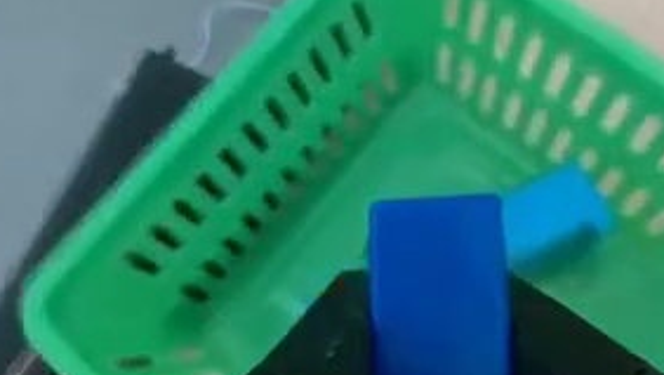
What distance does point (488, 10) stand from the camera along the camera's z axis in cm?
14.8

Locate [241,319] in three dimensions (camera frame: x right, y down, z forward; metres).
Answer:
(-0.021, 0.031, 0.179)

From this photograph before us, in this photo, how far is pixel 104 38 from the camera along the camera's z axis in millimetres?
1013

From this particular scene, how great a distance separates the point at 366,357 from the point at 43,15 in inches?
42.20

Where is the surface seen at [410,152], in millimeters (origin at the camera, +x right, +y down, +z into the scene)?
(19, -9, 185)

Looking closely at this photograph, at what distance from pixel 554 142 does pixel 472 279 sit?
0.092 m

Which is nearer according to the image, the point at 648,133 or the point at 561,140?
the point at 648,133

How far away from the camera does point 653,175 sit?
0.153 meters

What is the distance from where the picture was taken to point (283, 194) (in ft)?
0.568

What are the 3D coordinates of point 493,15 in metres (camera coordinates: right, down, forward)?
(0.032, -0.034, 0.148)

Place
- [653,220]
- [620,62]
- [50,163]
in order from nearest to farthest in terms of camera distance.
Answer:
[620,62]
[653,220]
[50,163]

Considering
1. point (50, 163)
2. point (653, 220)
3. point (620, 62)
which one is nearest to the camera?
point (620, 62)

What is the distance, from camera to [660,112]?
0.136 m

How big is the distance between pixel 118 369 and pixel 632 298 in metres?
0.110

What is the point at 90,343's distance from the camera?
0.139 metres

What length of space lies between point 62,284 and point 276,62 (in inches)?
2.13

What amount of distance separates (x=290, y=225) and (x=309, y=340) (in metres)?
0.100

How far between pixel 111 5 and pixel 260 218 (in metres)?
0.930

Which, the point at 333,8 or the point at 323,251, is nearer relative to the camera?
the point at 333,8

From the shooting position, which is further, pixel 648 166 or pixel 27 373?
pixel 27 373

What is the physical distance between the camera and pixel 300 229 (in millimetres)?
183

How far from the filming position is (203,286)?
17.1 centimetres

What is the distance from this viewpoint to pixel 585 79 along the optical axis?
0.473 feet
